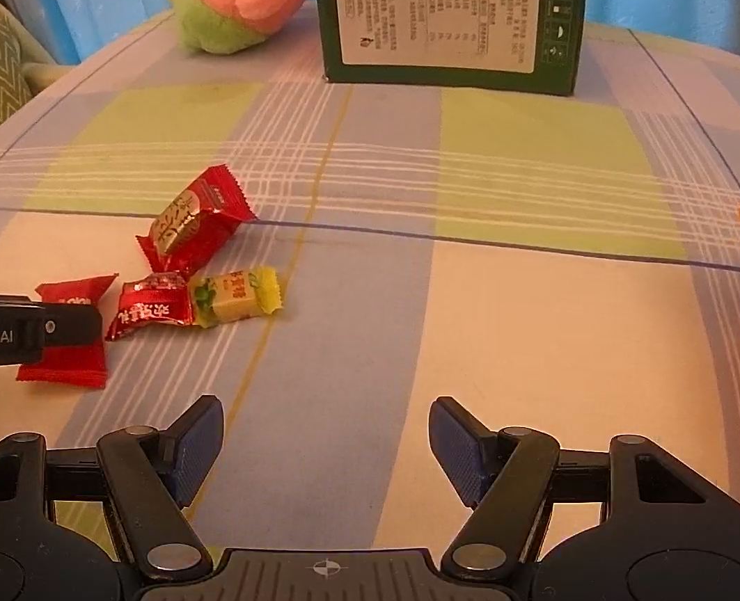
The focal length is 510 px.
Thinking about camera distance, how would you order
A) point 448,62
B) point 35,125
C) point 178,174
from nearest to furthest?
point 178,174, point 448,62, point 35,125

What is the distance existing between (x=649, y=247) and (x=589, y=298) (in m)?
0.060

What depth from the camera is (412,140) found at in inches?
13.28

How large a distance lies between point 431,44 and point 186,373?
29.7cm

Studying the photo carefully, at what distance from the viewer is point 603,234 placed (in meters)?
0.272

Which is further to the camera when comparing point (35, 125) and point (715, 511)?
point (35, 125)

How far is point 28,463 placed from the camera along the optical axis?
0.231ft

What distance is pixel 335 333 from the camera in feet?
0.781

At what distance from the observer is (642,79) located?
0.405 metres

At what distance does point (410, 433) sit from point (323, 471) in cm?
3.7

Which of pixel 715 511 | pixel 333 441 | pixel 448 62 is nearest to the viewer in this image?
pixel 715 511

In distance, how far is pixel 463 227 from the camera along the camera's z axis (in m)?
0.280

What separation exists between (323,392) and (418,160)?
0.562ft

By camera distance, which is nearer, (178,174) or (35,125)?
(178,174)

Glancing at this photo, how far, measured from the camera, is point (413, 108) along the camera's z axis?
36.4 cm

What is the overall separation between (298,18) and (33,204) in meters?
0.359

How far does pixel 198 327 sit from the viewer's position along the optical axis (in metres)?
0.243

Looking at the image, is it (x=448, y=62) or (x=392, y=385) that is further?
(x=448, y=62)

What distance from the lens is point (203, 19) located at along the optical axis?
1.365 feet

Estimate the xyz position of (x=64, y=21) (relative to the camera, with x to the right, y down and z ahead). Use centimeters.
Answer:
(-77.0, -71.6, 103.3)

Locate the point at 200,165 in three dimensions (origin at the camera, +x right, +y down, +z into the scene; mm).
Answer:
(-113, -91, 332)

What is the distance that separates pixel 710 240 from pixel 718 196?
53mm

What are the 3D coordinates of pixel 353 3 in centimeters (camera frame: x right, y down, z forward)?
(-0.8, -22.2, 34.8)
